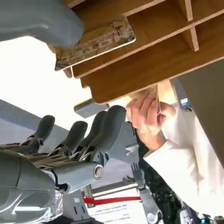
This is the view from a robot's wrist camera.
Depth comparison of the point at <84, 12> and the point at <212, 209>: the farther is the point at <212, 209>.
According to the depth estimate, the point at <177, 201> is 1997 millimetres from the camera.
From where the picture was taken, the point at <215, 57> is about 168 millimetres away.
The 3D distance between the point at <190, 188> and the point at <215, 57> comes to 670 millimetres.
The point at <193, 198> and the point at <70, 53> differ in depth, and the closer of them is the point at <70, 53>.
